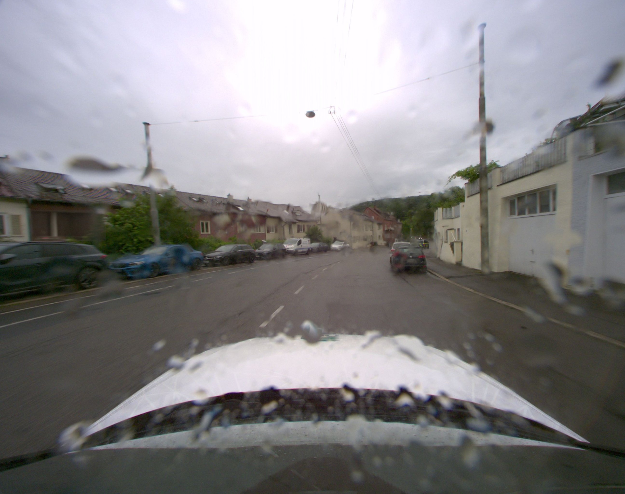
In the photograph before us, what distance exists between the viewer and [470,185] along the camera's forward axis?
42.1ft

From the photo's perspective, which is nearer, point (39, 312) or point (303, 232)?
point (39, 312)

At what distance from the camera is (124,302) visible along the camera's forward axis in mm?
6205

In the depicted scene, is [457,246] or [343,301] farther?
[457,246]

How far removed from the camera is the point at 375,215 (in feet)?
235

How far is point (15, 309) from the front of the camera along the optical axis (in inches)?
226

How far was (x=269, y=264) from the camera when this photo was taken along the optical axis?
697 inches

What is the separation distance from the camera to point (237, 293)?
7225 mm

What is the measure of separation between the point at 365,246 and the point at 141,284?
49228 mm

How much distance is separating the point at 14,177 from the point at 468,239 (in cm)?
3058

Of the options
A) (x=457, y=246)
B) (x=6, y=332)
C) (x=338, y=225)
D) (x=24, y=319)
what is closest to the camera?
(x=6, y=332)

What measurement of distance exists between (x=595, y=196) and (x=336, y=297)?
23.8 feet

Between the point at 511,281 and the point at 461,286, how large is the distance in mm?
1656

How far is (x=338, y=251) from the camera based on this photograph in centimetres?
3723

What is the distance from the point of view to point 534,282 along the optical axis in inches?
300

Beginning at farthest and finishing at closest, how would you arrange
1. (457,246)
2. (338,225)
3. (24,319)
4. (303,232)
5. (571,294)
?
1. (338,225)
2. (303,232)
3. (457,246)
4. (571,294)
5. (24,319)

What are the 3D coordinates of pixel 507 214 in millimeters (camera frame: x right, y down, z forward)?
(8003, -1271, 9797)

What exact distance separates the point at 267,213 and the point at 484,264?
30.8m

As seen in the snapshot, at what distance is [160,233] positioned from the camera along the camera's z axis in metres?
14.9

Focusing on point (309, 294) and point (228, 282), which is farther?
point (228, 282)

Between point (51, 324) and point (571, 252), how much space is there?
12603 mm

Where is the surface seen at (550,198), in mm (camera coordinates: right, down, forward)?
(7625, -1525, 7622)

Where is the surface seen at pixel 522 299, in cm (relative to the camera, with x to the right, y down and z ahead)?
(530, 137, 604)
